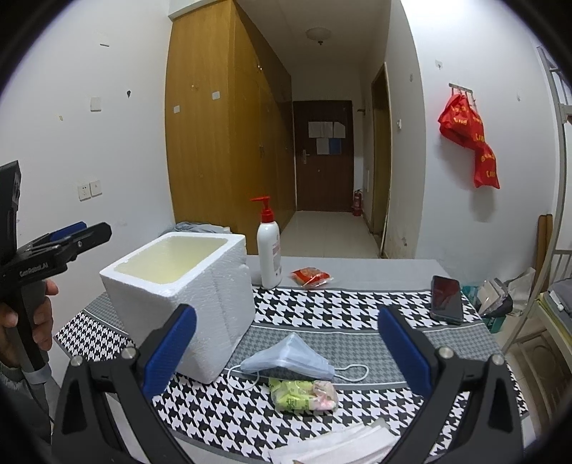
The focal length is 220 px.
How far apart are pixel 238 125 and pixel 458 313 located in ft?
5.494

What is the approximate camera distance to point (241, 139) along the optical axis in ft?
5.067

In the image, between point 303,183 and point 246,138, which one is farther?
point 303,183

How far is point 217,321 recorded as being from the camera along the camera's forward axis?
26.2 cm

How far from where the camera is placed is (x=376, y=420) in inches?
7.21

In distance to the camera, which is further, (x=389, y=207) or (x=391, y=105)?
(x=389, y=207)

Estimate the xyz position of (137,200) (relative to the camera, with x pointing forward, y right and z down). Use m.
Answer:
(1.228, -1.025, -0.292)

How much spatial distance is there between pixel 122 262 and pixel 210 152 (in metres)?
1.354

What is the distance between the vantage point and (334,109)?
3210mm

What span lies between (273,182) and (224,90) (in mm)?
1375

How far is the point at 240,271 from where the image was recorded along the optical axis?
325 mm

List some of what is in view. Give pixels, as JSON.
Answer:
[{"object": "red hanging bags", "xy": [471, 142]}]

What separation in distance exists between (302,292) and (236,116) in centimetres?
146.1

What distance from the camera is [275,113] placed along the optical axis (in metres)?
2.380

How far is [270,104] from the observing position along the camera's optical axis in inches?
84.14

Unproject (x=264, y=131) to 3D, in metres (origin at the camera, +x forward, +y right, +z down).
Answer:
(2.035, -0.232, -1.140)

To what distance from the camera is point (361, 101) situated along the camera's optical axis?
3.015 m
